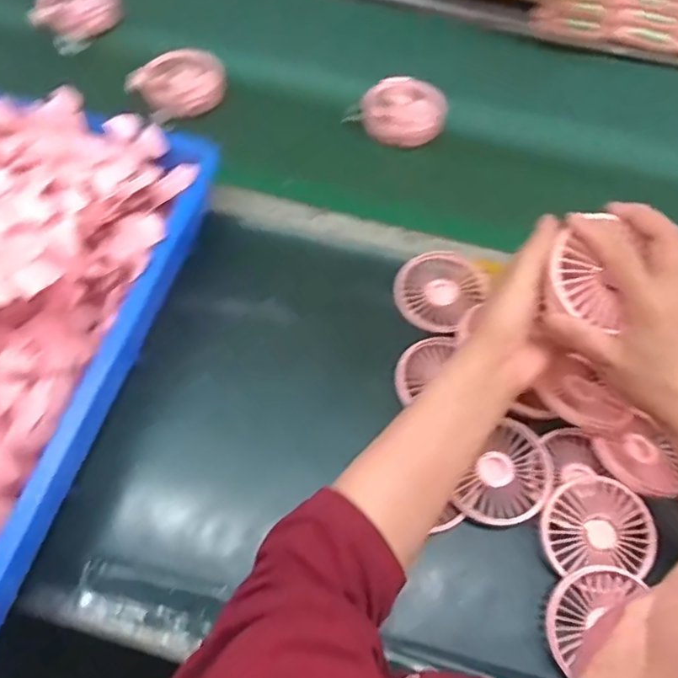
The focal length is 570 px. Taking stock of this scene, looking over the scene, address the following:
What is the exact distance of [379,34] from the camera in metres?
0.844

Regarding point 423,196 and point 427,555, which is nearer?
point 427,555

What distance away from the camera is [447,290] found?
0.561 metres

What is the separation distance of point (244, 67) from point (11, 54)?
306mm

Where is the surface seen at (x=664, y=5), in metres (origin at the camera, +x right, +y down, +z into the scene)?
(0.468, -0.479, 0.817)

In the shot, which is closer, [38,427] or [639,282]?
[639,282]

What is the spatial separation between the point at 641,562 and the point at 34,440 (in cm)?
47.2

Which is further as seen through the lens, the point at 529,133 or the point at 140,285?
the point at 529,133

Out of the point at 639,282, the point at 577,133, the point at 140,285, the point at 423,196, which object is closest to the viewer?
the point at 639,282

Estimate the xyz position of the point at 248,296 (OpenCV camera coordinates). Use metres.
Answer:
(-0.088, -0.041, 0.553)

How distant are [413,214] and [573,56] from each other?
35.0cm

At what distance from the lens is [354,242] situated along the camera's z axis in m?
0.577

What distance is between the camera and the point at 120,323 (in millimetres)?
478

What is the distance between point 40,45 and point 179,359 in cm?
51.7

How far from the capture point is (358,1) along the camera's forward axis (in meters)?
0.856

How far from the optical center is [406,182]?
0.672 meters

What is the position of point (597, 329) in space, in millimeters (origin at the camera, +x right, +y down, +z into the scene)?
(181, -7, 397)

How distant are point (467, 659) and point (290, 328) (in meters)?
0.320

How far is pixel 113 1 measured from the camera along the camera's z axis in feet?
2.479

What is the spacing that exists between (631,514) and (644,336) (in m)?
0.165

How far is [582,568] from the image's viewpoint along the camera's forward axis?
17.33 inches

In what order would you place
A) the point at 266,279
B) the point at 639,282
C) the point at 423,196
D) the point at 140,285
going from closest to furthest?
the point at 639,282 < the point at 140,285 < the point at 266,279 < the point at 423,196

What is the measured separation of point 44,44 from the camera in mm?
748
